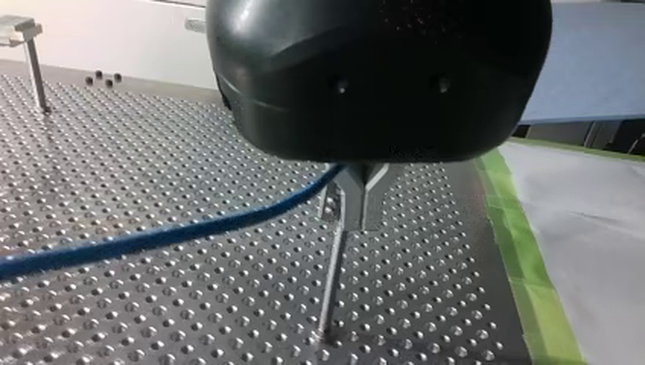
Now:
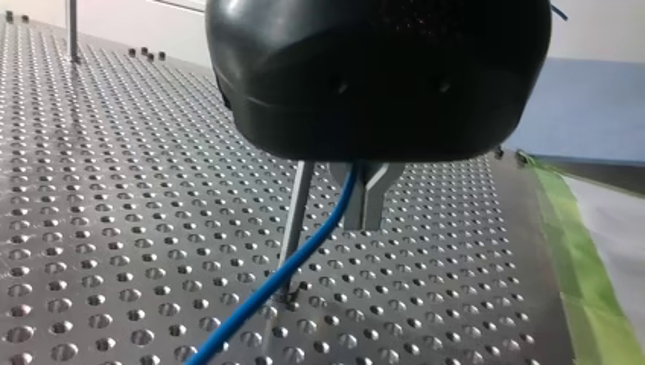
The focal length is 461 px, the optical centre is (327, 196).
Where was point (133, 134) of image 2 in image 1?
[146, 197]
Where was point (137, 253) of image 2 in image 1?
[214, 327]
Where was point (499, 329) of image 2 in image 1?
[473, 323]
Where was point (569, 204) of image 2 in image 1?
[505, 179]
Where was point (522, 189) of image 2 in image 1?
[467, 170]
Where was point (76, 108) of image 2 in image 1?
[84, 178]
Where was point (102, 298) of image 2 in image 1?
out of view
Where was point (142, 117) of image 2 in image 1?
[143, 173]
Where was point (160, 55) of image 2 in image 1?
[116, 78]
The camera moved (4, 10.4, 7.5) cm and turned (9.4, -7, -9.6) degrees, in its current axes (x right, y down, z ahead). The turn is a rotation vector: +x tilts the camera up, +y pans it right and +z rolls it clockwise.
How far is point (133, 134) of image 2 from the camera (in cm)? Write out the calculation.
In image 1: (146, 197)
Lens distortion: small
Without the rotation = (146, 197) rotated by (-9.4, 7, 9.6) degrees = (203, 247)
Shift in y = 247 - 134 = 113 px
Pixels from centre = 247 - 196 = 51 px
Depth = (focal length * move down - pixels from centre * move ahead) / shift = (461 * 10.4 - 51 * 7.5) / 113 = (4794.4 - 382.5) / 113 = 4411.9 / 113 = 39.0 cm
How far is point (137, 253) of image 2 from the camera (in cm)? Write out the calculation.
In image 1: (214, 327)
Lens distortion: small
Without the rotation = (214, 327) rotated by (-9.4, 7, 9.6) degrees = (240, 391)
Shift in y = 391 - 253 = 138 px
Pixels from centre = 391 - 196 = 195 px
Depth = (focal length * move down - pixels from centre * move ahead) / shift = (461 * 10.4 - 195 * 7.5) / 138 = (4794.4 - 1462.5) / 138 = 3331.9 / 138 = 24.1 cm
